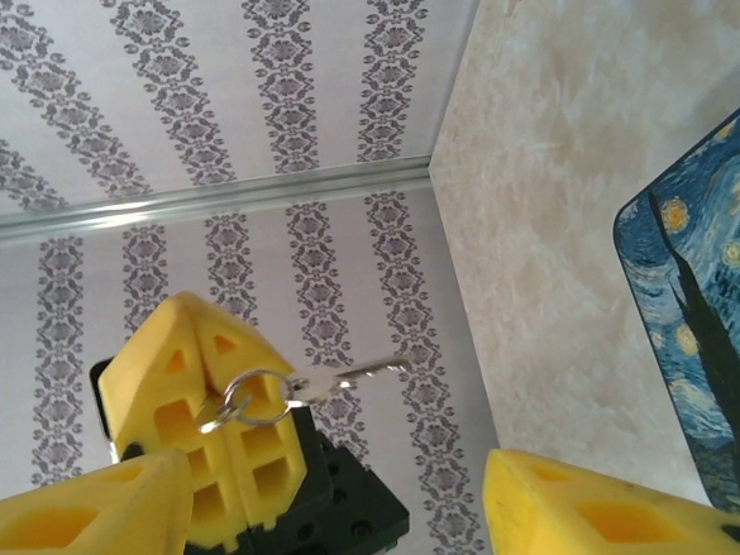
How far forward is the key @ (314, 384), measured from the fingertips along where the gripper points? Answer: 0.044 m
gripper axis vs the key @ (314, 384): inside 0.027 m? True or false? Answer: true
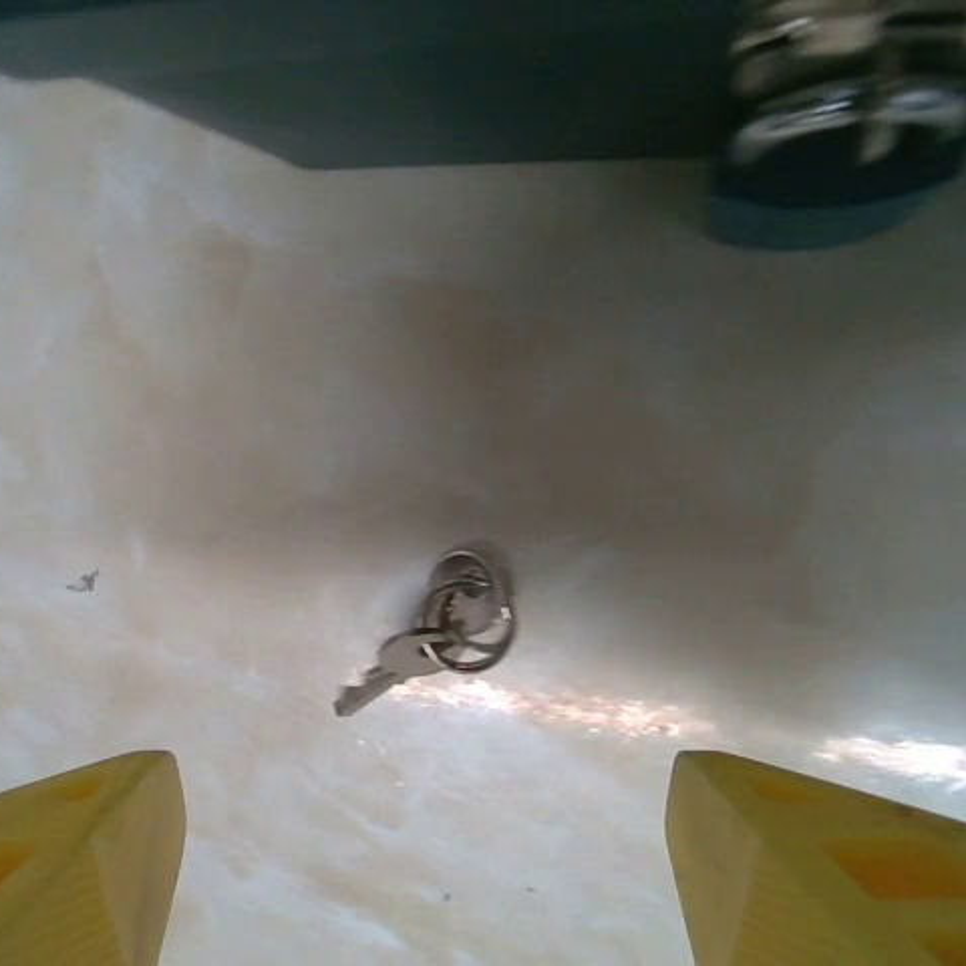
How far forward is the key @ (405, 659), measured from the fingertips along where the gripper points? Answer: 0.044 m
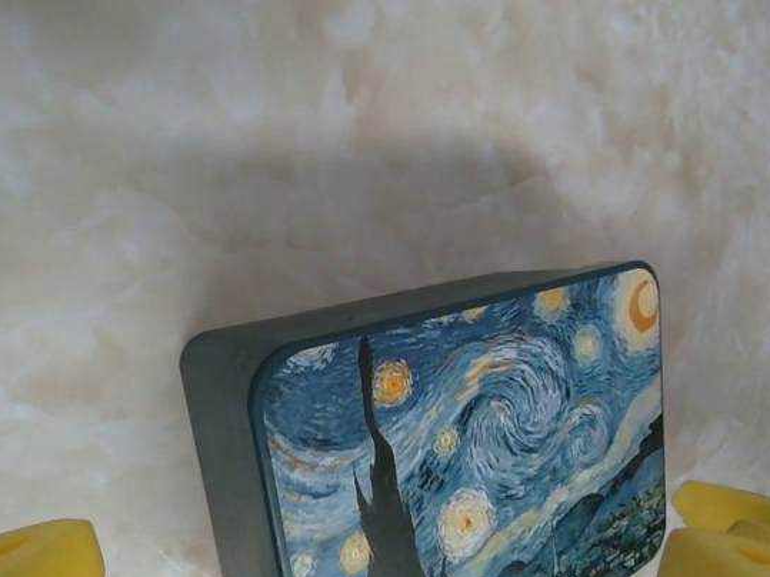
How far forward is the Starry-Night tin @ (432, 460), measured from the fingertips along where the gripper points? Answer: 0.064 m
